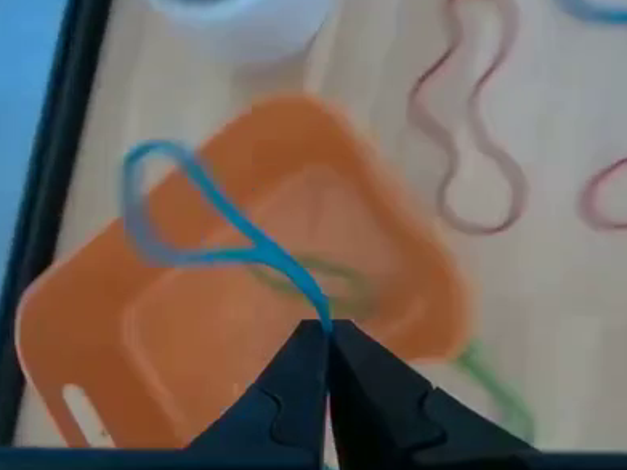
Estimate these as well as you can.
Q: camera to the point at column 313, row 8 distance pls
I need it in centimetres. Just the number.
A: 29.4
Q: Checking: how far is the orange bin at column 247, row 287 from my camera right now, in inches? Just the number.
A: 12.3
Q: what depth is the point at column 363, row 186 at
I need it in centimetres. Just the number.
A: 30.1
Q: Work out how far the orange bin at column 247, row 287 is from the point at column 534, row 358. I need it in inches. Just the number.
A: 6.4
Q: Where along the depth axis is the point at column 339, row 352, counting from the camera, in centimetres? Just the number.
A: 8.7
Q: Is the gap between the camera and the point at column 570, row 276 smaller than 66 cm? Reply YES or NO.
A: YES.
